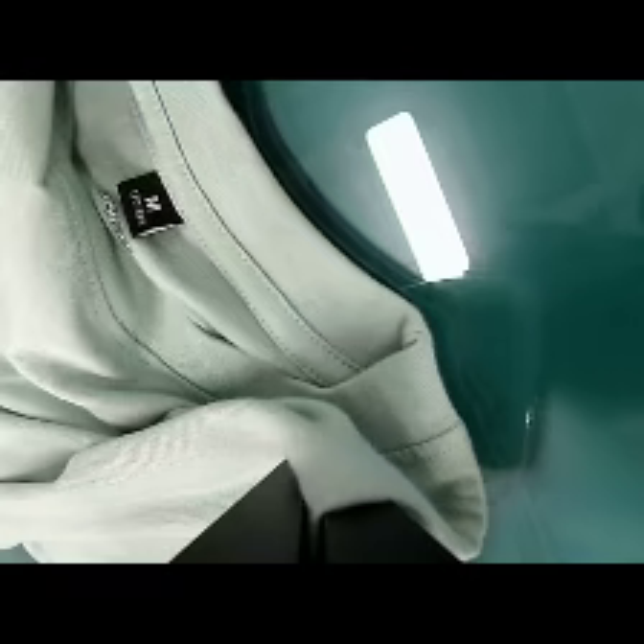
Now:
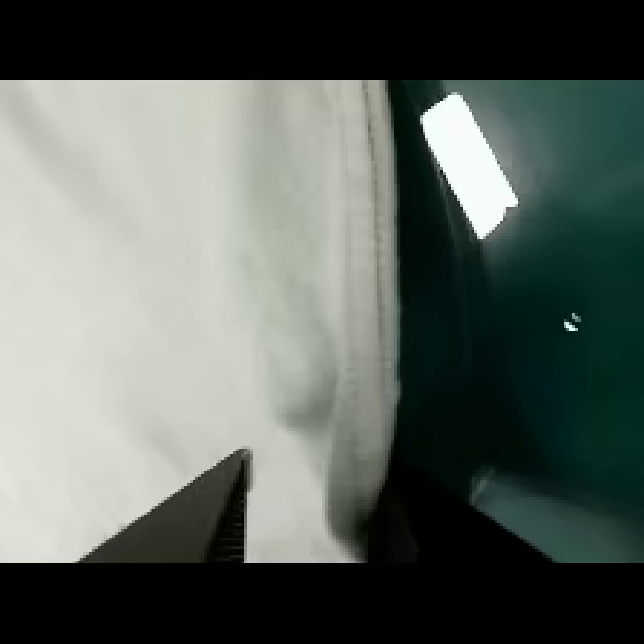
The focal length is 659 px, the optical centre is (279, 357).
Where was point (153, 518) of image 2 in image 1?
on the gripper
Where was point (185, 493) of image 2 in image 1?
on the gripper
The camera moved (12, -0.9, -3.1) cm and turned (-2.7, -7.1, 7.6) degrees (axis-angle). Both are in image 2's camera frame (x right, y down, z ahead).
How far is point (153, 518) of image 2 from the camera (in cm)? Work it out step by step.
In image 1: it moves with the camera, so can't triangulate
Depth ≈ 14.6 cm
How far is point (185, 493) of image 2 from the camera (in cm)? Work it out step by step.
In image 1: it moves with the camera, so can't triangulate
Depth ≈ 16.1 cm
